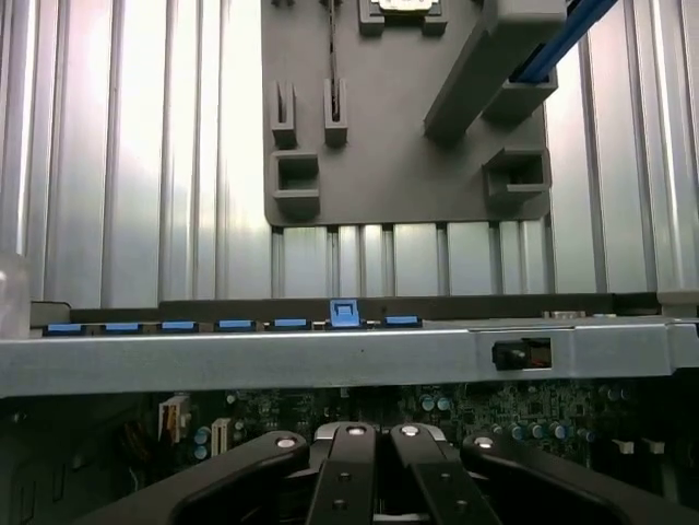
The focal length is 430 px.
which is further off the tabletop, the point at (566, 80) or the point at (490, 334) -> the point at (490, 334)
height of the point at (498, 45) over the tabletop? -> about 11.2 centimeters
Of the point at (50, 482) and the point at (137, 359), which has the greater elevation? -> the point at (137, 359)
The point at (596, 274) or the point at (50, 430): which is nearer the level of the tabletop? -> the point at (596, 274)
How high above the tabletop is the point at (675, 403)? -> about 3.7 centimeters
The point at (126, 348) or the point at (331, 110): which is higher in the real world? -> the point at (126, 348)
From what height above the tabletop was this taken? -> about 31.1 centimeters
